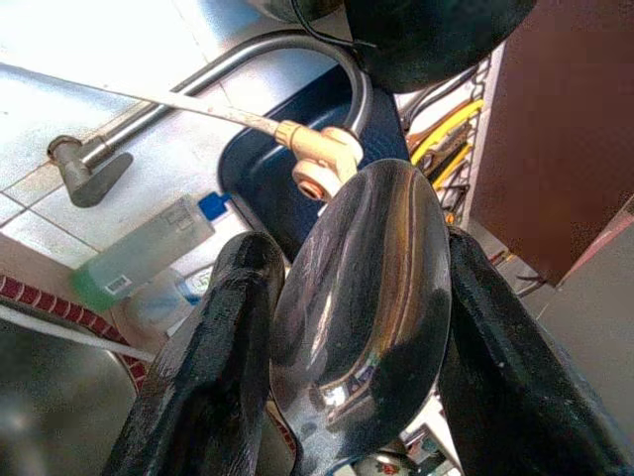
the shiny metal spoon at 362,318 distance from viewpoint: 69 mm
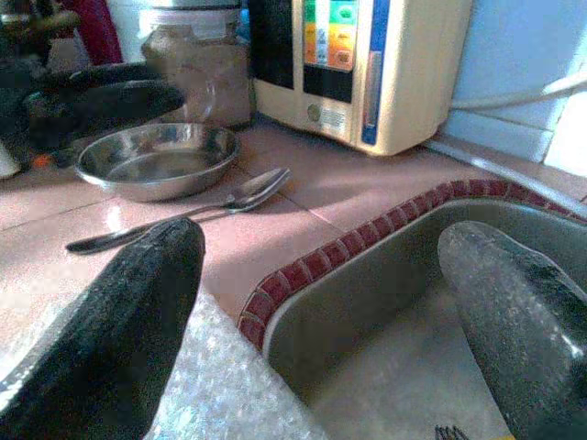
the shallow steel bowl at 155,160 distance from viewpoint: 413 mm
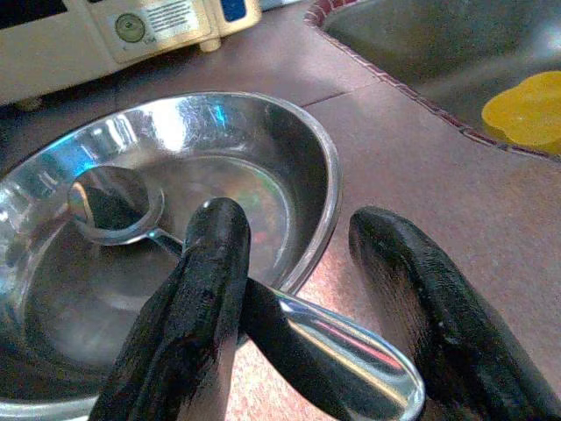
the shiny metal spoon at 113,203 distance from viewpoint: 174 mm
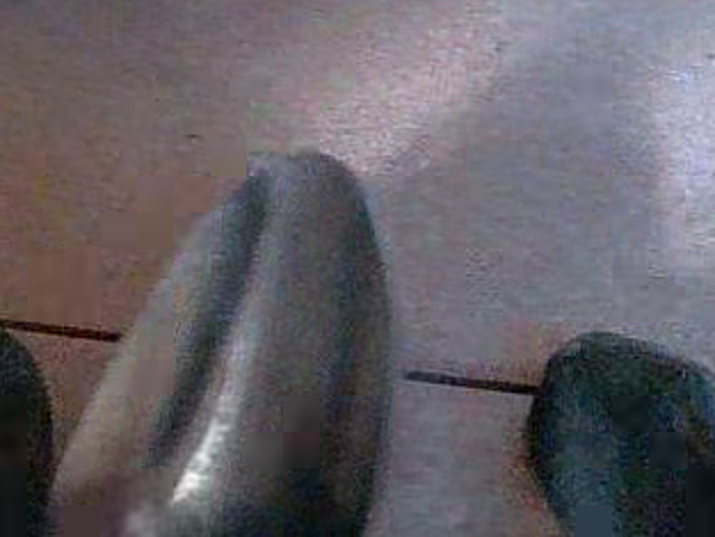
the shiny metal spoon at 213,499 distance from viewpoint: 76 mm
